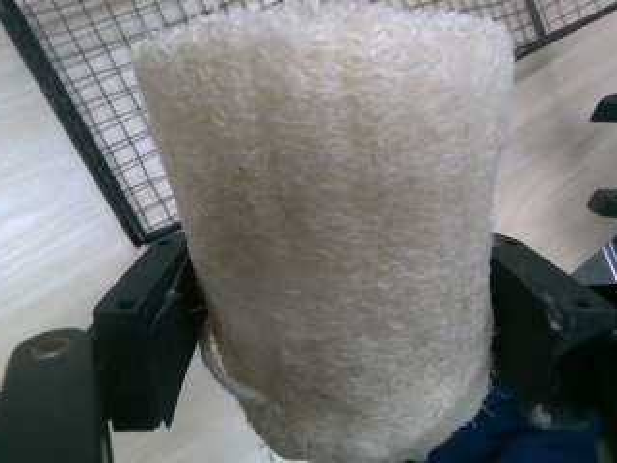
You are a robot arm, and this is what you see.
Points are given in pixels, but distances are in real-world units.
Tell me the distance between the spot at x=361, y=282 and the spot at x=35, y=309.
22.4 cm
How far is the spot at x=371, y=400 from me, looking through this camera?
6.8 cm
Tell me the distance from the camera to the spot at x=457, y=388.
7.4 cm
